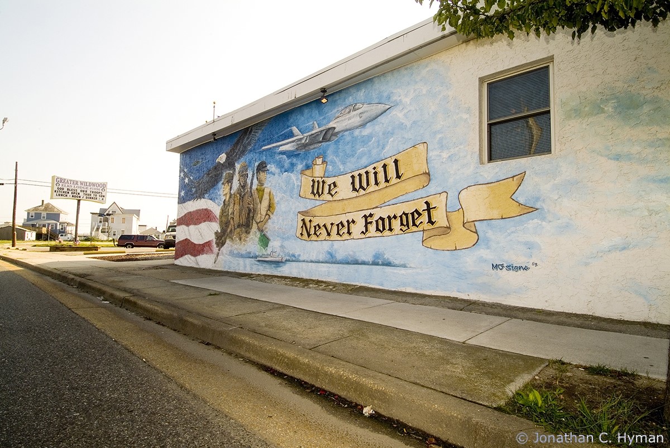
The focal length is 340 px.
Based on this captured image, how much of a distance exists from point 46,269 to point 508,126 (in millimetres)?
13750

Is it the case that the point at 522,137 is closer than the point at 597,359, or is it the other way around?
the point at 597,359

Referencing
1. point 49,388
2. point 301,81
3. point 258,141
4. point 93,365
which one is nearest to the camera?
point 49,388

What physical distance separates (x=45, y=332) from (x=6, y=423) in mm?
2566

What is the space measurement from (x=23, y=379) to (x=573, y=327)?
5.53 m

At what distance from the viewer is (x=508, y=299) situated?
195 inches

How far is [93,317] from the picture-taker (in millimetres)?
5320

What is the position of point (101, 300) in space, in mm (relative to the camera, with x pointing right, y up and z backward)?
(-4547, -1503, -6699)

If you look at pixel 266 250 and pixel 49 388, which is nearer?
pixel 49 388

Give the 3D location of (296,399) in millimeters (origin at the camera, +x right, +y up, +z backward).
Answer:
(-306, -1404, -2750)

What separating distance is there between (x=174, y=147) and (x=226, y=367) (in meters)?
10.9

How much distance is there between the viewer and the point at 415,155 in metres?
6.07

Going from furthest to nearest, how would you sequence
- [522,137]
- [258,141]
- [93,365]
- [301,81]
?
[258,141] → [301,81] → [522,137] → [93,365]

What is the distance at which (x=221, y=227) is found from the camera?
410 inches

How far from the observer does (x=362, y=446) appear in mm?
2139

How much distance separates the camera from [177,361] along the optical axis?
351 cm

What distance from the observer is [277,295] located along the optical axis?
620 cm

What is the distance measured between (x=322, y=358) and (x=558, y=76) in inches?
191

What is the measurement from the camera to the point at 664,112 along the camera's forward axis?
159 inches

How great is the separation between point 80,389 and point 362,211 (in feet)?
16.6

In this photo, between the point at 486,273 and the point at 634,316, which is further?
the point at 486,273

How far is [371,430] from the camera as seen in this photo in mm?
2320

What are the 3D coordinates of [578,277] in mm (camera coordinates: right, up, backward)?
(3133, -691, -4426)
